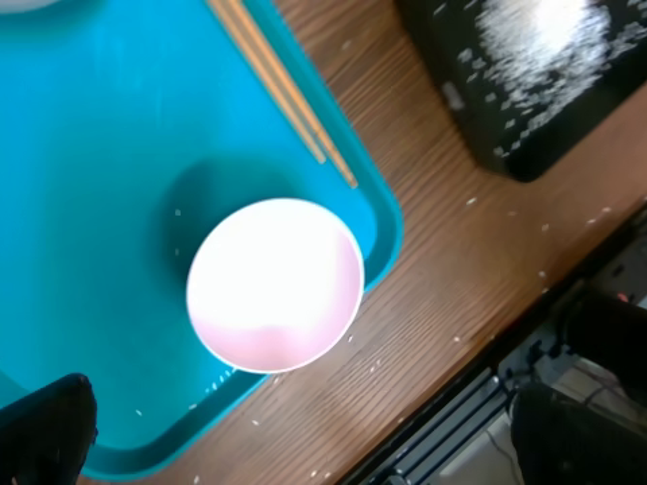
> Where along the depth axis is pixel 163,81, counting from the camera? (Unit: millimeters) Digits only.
275
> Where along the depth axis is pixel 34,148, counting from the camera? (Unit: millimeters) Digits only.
257
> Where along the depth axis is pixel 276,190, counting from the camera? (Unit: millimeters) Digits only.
318
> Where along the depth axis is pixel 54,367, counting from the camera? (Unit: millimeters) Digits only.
290
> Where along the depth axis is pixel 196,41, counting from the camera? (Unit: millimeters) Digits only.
276
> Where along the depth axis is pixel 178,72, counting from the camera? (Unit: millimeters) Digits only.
276
